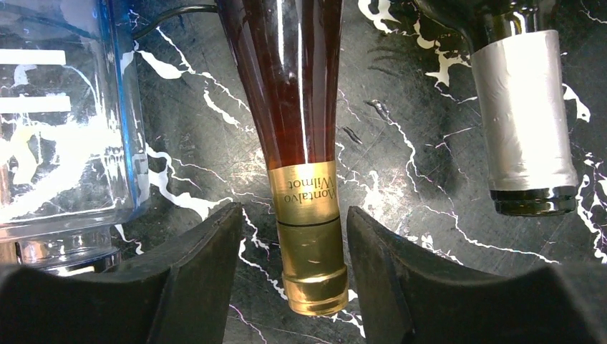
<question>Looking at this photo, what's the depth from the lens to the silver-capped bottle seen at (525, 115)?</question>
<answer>11.4 cm</answer>
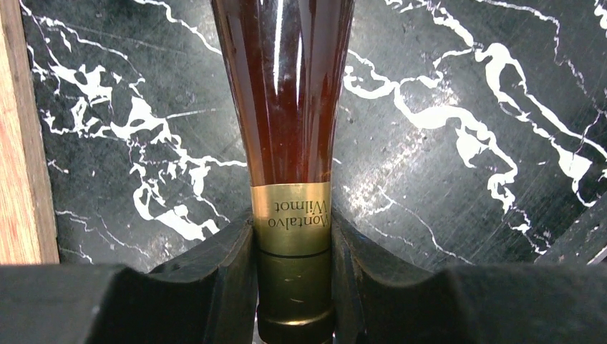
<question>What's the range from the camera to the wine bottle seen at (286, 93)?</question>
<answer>10.1 cm</answer>
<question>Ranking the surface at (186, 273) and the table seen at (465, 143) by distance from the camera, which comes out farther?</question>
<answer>the table seen at (465, 143)</answer>
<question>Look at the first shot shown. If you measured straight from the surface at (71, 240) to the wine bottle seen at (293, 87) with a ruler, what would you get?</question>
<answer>9.9 cm</answer>
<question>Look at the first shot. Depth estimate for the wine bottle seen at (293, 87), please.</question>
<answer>11.9 cm</answer>
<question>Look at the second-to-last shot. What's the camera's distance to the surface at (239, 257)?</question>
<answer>17.5 cm</answer>
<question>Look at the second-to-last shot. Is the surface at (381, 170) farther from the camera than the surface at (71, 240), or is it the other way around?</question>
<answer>the surface at (381, 170)</answer>
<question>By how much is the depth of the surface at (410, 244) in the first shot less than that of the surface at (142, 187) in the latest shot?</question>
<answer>9.4 cm</answer>
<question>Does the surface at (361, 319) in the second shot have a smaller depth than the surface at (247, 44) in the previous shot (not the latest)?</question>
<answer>yes</answer>
